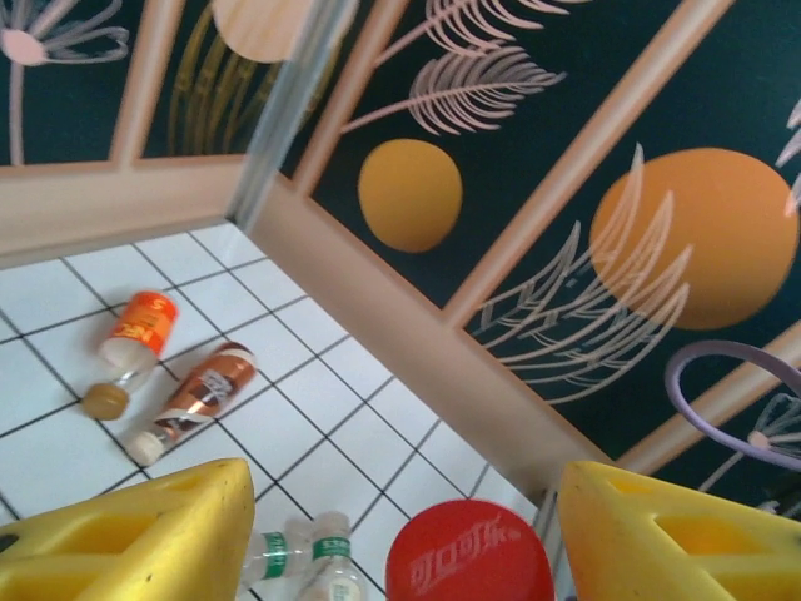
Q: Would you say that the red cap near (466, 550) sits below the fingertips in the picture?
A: yes
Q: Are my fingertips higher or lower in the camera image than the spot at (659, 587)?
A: higher
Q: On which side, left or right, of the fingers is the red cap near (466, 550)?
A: right
